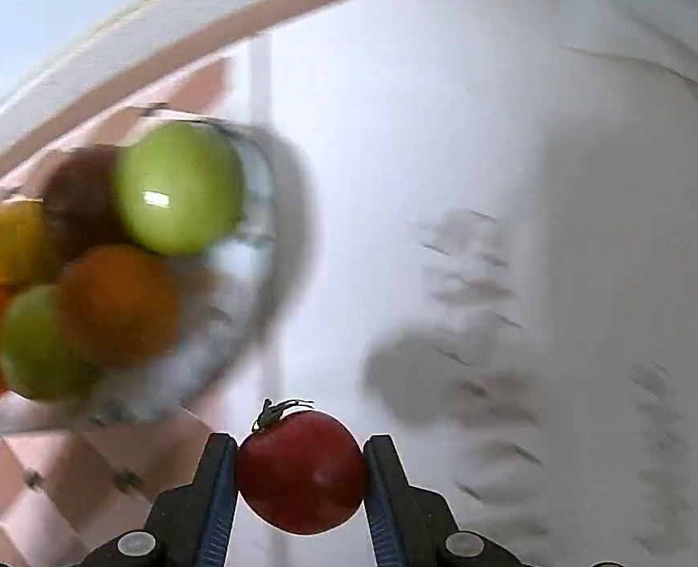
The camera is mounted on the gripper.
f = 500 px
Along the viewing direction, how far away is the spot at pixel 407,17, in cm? 25.9 cm
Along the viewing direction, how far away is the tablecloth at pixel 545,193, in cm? 19.5 cm
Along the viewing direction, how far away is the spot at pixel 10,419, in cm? 23.6 cm
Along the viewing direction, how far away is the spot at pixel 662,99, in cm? 18.9 cm
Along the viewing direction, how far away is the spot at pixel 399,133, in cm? 23.1 cm
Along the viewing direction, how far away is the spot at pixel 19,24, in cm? 28.5 cm
